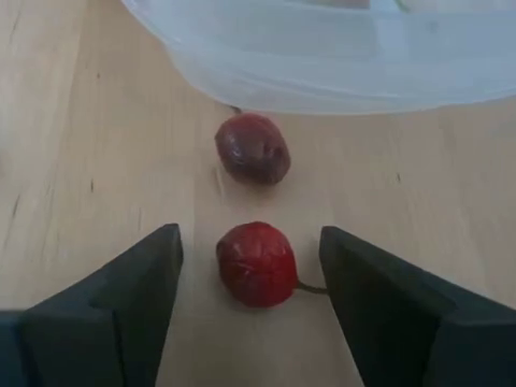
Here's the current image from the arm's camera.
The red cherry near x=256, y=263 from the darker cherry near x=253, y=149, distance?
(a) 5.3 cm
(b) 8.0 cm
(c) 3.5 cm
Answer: c
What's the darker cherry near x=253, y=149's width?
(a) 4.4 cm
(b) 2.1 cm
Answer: b
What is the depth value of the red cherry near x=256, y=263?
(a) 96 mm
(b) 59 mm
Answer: a
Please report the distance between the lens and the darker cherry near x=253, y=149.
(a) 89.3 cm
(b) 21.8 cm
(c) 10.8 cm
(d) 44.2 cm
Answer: c
